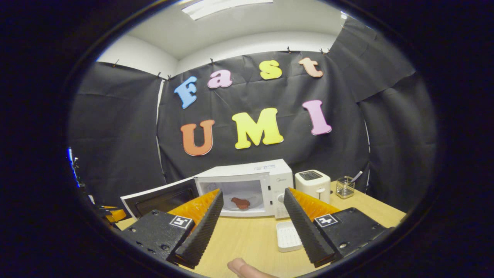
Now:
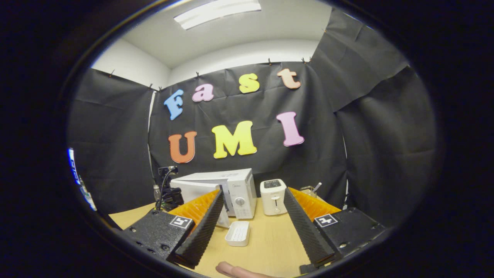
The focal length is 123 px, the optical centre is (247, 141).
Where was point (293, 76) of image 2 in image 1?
[315, 65]
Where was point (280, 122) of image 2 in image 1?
[307, 110]
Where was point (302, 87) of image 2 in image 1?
[325, 76]
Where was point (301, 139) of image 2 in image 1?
[329, 128]
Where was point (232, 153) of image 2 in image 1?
[256, 143]
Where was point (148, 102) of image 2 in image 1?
[155, 92]
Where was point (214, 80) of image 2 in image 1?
[231, 66]
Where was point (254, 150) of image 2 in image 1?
[281, 139]
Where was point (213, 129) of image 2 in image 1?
[233, 117]
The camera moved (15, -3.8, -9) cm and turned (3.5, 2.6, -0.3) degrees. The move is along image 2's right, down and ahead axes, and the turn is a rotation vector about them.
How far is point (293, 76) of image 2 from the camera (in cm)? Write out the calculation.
Same point in image 1: (315, 65)
Lens distortion: too large to triangulate
Estimated depth ≈ 98.8 cm
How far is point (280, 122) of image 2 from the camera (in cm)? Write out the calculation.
Same point in image 1: (307, 110)
Lens distortion: too large to triangulate
Estimated depth ≈ 96.5 cm
